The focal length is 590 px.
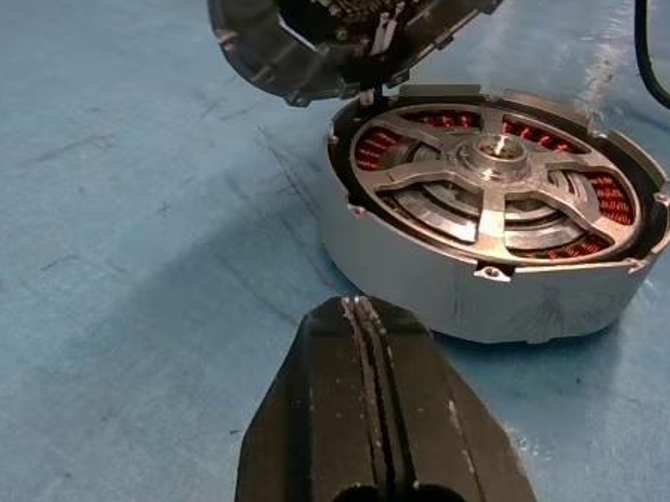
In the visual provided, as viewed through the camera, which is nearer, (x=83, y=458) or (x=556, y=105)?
(x=83, y=458)

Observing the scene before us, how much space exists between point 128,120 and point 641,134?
0.721 ft

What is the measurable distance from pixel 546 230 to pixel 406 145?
4.9cm

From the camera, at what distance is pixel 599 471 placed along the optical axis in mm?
132

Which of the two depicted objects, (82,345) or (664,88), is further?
(664,88)

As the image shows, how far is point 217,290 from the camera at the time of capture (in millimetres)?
161

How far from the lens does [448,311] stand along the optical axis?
0.460ft

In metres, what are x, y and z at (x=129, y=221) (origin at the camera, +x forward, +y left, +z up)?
(0.180, 0.065, 0.009)

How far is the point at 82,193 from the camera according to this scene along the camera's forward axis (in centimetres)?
18.8

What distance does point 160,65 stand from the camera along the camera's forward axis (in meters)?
0.27

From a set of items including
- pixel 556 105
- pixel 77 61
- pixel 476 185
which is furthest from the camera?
pixel 77 61

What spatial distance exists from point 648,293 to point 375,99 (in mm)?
103

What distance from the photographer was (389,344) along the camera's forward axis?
0.08 m

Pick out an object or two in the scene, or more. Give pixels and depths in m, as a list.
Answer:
- spoked rotor [497,188]: 0.166 m
- motor housing [500,259]: 0.138 m

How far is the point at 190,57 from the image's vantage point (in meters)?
0.28

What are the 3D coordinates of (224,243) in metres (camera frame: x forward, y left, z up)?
(0.176, 0.034, 0.002)

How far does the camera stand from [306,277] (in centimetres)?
17.0

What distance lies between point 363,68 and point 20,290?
4.52 inches
